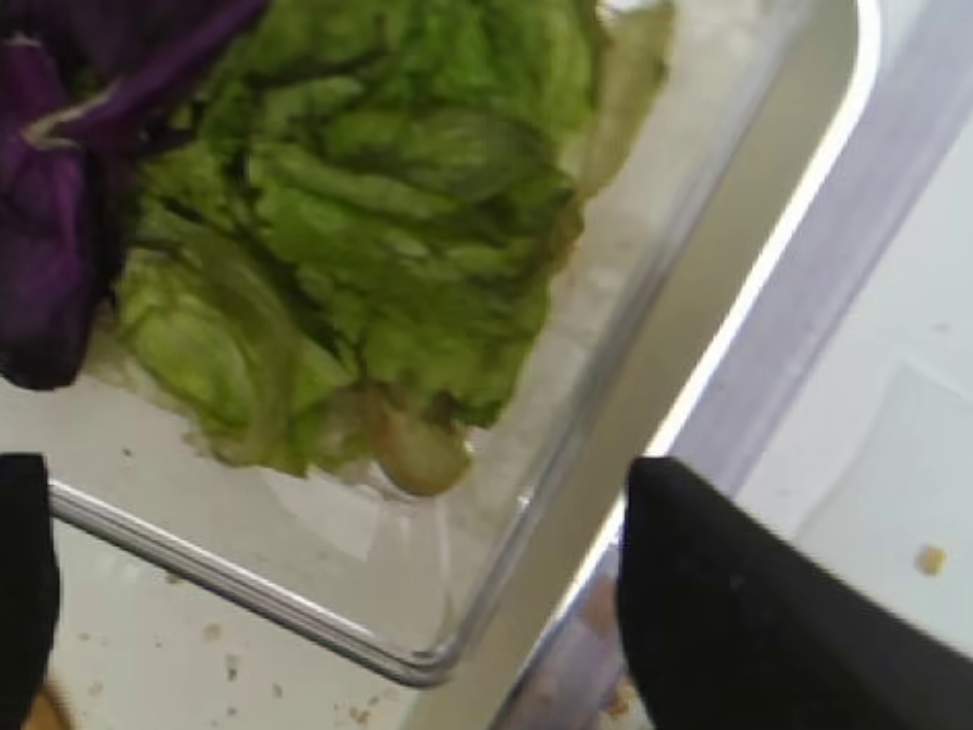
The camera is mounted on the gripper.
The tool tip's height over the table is 3.8 inches.
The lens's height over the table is 8.2 inches.
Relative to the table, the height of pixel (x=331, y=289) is 1.3 inches.
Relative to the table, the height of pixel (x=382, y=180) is 1.6 inches.
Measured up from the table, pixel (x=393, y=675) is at 0.0 inches.
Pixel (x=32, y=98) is 0.9 inches above the table.
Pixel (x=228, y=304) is 1.0 inches above the table.
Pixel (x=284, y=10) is 1.1 inches above the table.
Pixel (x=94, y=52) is 0.8 inches above the table.
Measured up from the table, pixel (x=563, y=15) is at 0.8 inches.
